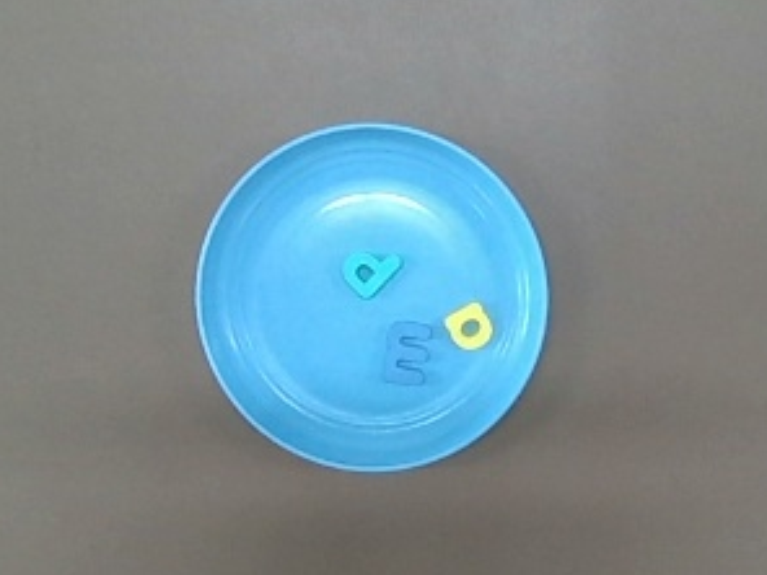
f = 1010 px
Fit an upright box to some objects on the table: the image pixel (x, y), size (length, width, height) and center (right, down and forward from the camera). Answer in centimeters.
- blue plate: [369, 296]; [19.4, 18.9, 2.1]; [-0.7, 0.7, 58.1] cm

